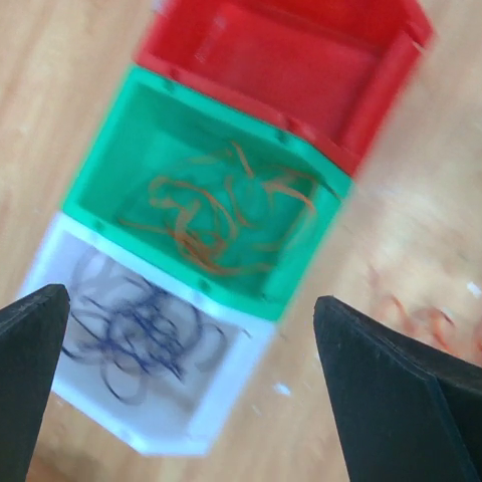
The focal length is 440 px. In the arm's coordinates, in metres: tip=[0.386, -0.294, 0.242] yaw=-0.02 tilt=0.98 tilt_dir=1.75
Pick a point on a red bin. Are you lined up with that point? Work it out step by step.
Red bin: at (306, 62)
Going straight down, the gripper lands at: (259, 289)
Gap right in the picture: about 0.033 m
Gap up in the picture: about 0.188 m
Picture right, in the arm's axes = (cos(yaw), sin(yaw)) = (cos(-0.02), sin(-0.02)) = (1.000, -0.020)
Picture up, in the arm's axes = (-sin(yaw), cos(yaw)) = (0.020, 1.000)
Move = gap right * picture right + gap up * picture up = 0.033 * (1.000, -0.020) + 0.188 * (0.020, 1.000) = (0.037, 0.187) m
Goal = tip + move = (0.386, -0.294) + (0.037, 0.187) = (0.423, -0.107) m
Distance to move = sqrt(0.037^2 + 0.187^2) = 0.191 m
Lined up (within 0.02 m)? 0.191 >= 0.02, so no
